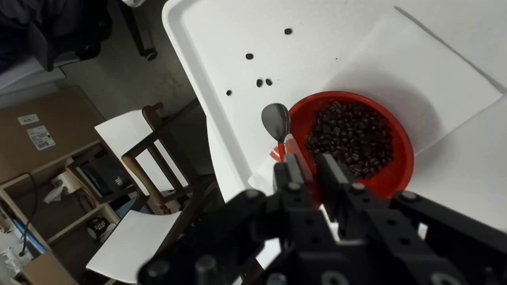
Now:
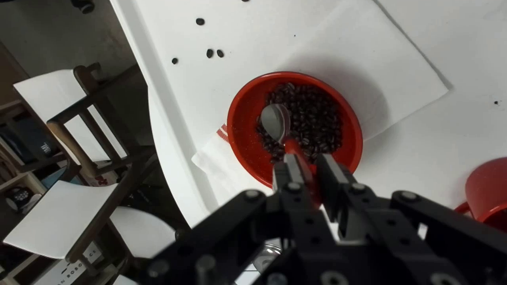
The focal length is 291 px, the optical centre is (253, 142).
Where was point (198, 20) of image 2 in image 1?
[247, 55]
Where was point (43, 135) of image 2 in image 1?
[117, 170]
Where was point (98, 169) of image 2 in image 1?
[164, 197]
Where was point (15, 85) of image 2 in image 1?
[95, 127]
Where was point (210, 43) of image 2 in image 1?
[259, 74]
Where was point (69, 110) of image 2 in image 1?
[139, 145]
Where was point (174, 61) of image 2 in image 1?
[228, 93]
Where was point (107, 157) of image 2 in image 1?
[171, 187]
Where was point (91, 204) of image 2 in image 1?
[157, 232]
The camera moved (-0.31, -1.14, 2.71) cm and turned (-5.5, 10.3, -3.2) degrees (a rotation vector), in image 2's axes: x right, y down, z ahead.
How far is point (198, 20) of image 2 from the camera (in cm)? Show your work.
In image 1: (247, 55)
Lens distortion: small
Without the rotation = (247, 55) rotated by (5.5, -10.3, 3.2) degrees = (199, 20)
Shift in x = 199 - 198 = 1 px, too small to triangulate
Depth ≈ 37.8 cm
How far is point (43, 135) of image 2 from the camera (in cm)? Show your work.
In image 1: (117, 170)
Lens distortion: small
Without the rotation = (117, 170) rotated by (5.5, -10.3, 3.2) degrees = (47, 133)
Shift in x = 47 - 43 = 4 px, too small to triangulate
Depth ≈ 150.3 cm
